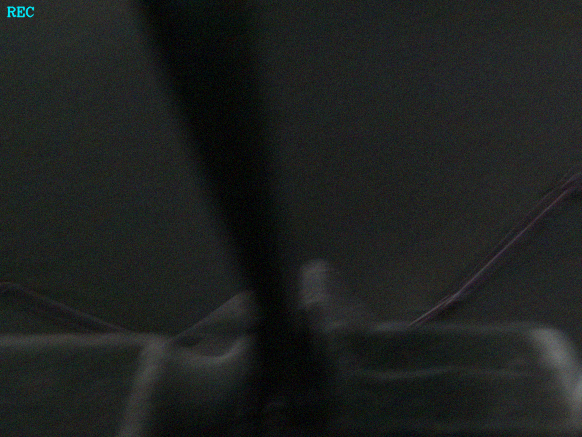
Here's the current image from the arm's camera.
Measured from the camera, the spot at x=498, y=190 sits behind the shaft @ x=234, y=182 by 26.6 cm.
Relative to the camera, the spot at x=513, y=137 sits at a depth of 33.3 cm.
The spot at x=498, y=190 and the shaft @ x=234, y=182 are 32.4 cm apart.
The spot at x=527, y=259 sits 29.9 cm from the camera.
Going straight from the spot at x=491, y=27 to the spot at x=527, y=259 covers 21.9 cm.
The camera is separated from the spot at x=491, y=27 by 35.7 cm.
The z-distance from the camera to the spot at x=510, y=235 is 30.9 cm.
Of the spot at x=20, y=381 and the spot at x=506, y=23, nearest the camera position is the spot at x=20, y=381.
